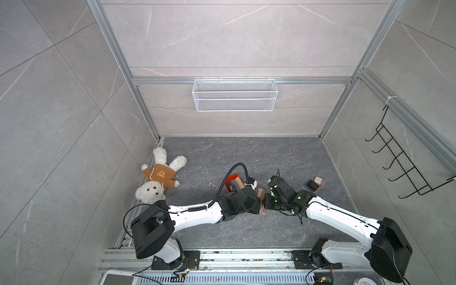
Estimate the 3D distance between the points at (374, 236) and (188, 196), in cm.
78.5
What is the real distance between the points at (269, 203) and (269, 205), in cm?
1.0
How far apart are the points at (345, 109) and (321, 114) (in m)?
0.136
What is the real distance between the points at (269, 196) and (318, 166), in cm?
51.3
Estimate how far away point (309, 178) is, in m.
1.022
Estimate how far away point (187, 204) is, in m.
0.914
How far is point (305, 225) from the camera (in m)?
0.850
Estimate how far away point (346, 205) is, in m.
0.914
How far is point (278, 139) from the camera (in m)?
1.216
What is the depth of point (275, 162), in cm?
109.3
